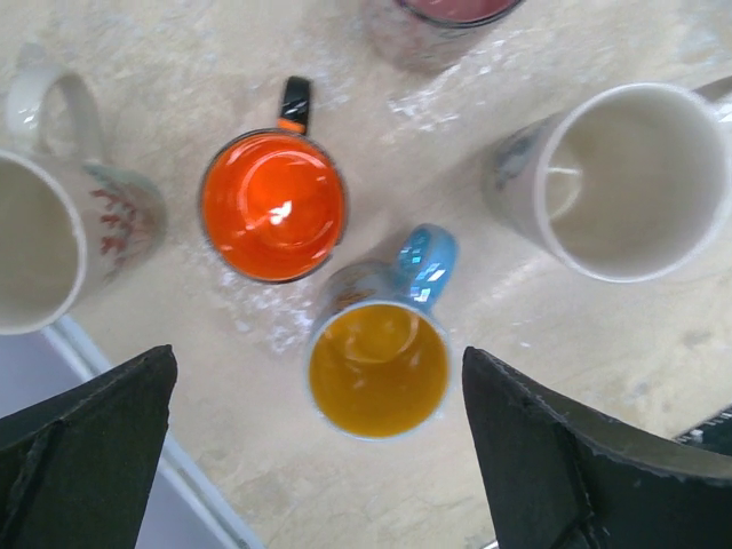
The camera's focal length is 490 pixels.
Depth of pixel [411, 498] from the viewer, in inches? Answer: 16.7 in
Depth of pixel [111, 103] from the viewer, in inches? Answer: 13.7 in
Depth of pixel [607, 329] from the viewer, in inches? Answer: 15.6 in
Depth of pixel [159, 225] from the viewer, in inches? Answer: 13.7 in
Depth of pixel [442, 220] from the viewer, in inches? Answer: 14.7 in
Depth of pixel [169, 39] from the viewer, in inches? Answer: 13.4 in
